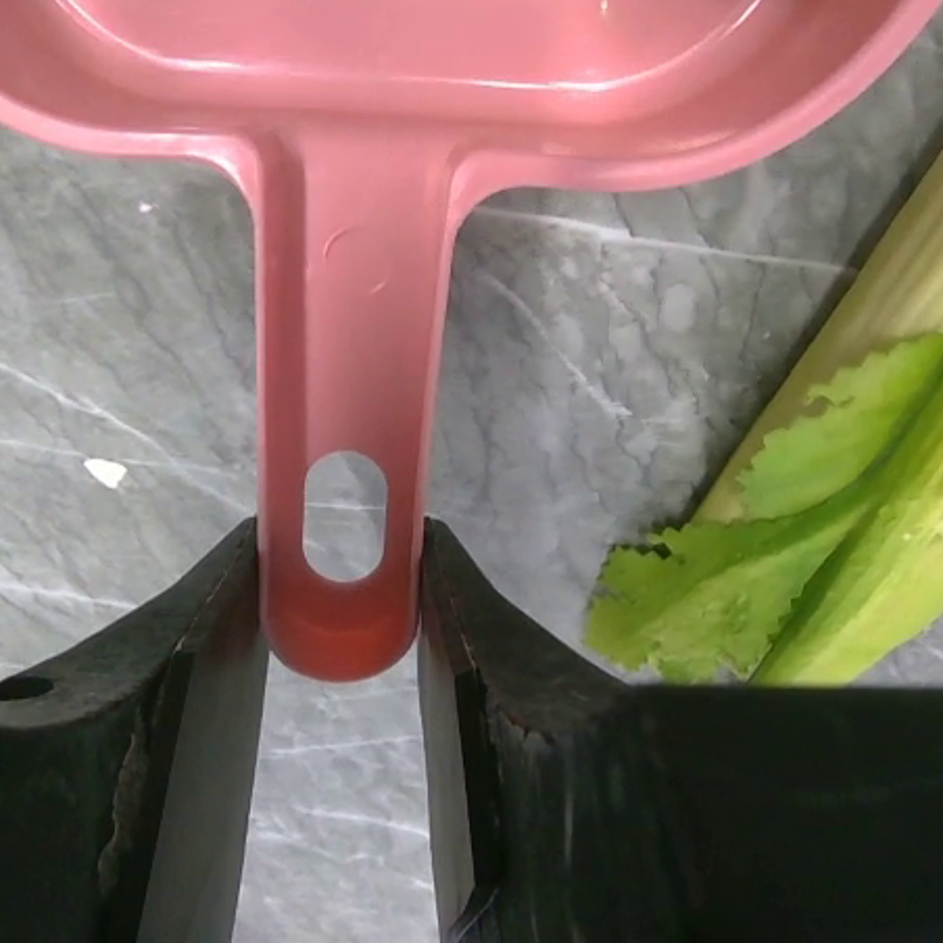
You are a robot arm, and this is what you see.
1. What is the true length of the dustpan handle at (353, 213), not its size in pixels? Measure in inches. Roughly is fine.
3 in
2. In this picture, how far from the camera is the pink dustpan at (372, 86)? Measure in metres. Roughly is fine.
0.13 m
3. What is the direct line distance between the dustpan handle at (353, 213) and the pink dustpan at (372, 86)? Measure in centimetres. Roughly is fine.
3 cm
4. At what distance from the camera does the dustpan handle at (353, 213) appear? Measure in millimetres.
113 mm
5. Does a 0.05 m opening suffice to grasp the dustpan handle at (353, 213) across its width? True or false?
true
